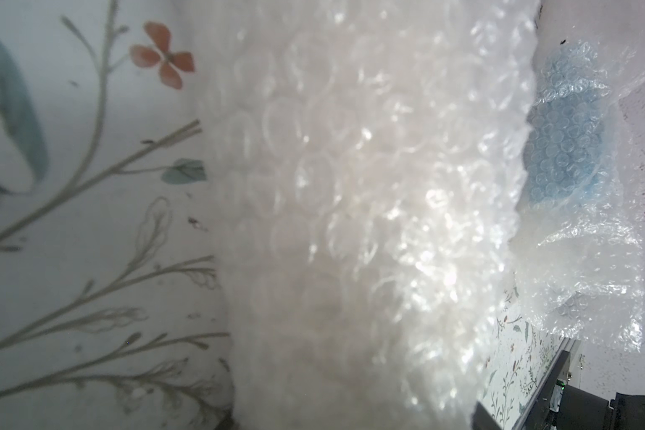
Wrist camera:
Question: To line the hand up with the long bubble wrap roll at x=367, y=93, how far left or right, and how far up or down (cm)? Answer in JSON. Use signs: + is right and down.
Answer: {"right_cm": 0.0, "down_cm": -8.7}

